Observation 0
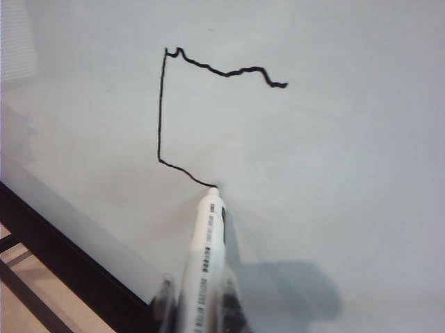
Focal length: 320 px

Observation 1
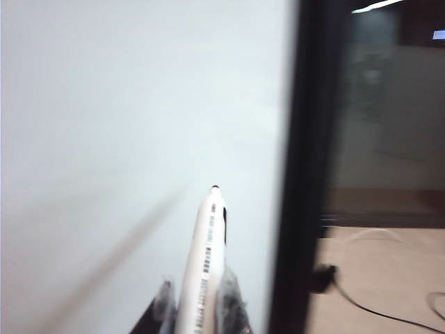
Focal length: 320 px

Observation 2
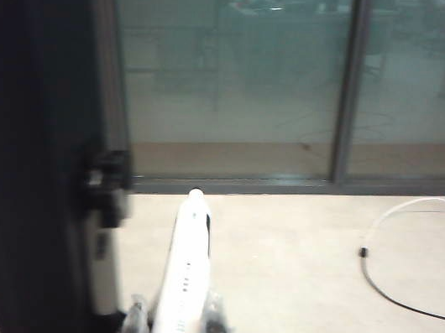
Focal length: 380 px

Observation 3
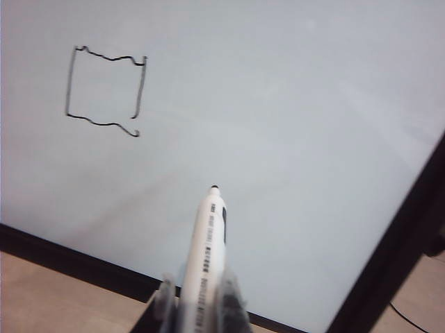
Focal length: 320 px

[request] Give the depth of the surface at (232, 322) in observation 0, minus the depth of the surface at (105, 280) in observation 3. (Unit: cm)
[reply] -31.4
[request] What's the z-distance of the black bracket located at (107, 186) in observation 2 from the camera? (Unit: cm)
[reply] 10.4
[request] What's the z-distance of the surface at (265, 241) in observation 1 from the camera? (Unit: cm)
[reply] 26.5
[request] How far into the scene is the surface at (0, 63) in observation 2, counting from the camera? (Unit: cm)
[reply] 7.8
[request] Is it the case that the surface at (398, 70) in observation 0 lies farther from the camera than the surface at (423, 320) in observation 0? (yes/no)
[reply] no
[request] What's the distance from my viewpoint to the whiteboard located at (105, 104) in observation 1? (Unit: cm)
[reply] 22.2
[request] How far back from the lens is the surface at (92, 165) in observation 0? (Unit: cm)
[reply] 27.0
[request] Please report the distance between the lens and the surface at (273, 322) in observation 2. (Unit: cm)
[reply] 120.9
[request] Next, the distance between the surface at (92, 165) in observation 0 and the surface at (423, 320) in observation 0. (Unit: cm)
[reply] 24.9
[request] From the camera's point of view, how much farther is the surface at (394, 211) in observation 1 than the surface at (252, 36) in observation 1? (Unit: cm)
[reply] 196.5
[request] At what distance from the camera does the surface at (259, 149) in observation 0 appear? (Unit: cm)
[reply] 15.6
